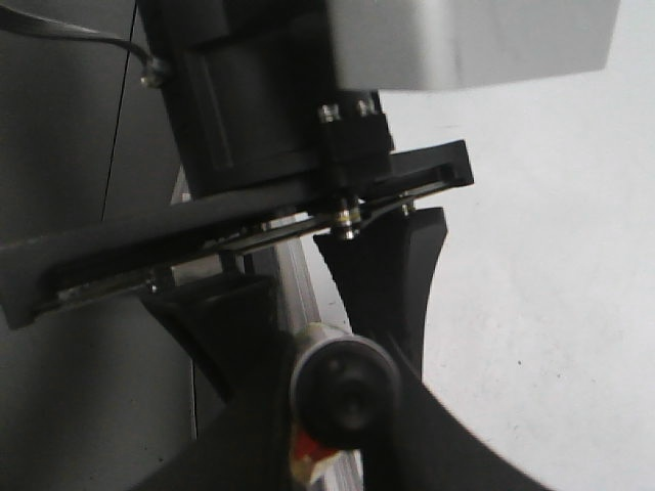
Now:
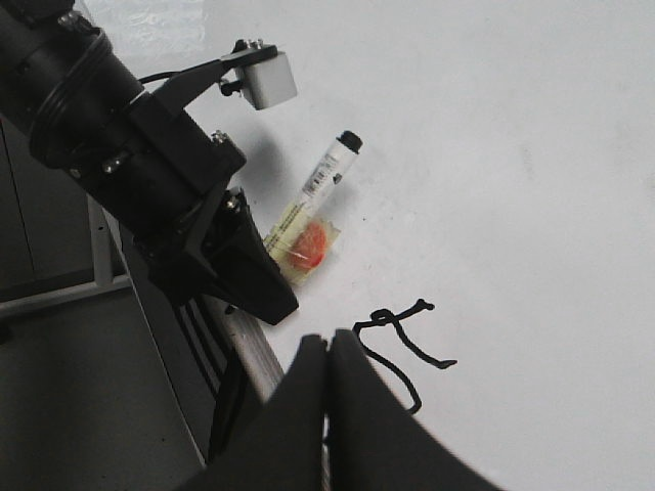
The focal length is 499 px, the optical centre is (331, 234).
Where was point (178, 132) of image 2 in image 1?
moved
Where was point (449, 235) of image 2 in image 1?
[638, 429]
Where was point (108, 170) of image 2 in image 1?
moved
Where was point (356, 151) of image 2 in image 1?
moved
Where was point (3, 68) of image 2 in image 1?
moved
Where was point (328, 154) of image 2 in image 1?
moved
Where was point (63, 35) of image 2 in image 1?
moved
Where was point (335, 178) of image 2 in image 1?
moved
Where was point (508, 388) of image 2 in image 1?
out of view
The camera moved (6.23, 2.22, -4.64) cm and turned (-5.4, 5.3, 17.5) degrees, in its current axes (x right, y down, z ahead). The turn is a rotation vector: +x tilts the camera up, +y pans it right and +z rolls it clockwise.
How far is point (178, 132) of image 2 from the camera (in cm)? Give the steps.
In image 1: it moved, so can't triangulate
Estimated depth ≈ 24.3 cm
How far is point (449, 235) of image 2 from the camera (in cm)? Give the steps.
In image 1: (638, 429)
Lens distortion: small
With the camera's turn undone = (638, 429) rotated by (5.4, -5.3, -17.5) degrees = (606, 283)
Disparity in x = 606 - 449 = 157 px
Pixels from centre = 606 - 331 = 275 px
Depth = (focal length × move right - pixels from centre × move ahead) / disparity = (499 × 6.23 - 275 × (-4.64)) / 157 = (3108.77 - (-1276)) / 157 = 4384.77 / 157 = 27.9 cm
